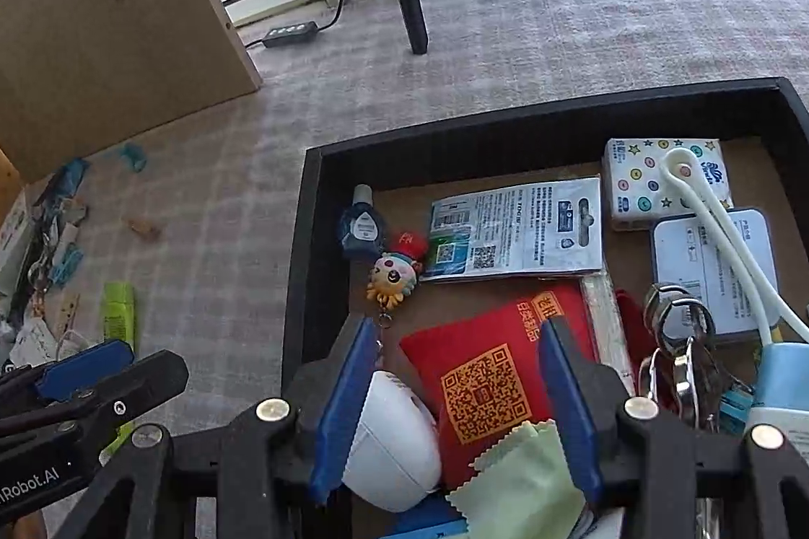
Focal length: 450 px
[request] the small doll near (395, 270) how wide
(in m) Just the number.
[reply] 0.027
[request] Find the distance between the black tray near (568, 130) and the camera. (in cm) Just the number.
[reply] 25.7
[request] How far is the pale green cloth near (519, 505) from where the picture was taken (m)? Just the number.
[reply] 0.155
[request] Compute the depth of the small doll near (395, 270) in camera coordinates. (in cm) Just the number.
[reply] 25.0
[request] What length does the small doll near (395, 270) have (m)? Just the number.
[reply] 0.047
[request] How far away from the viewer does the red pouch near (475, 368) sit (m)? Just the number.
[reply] 0.191
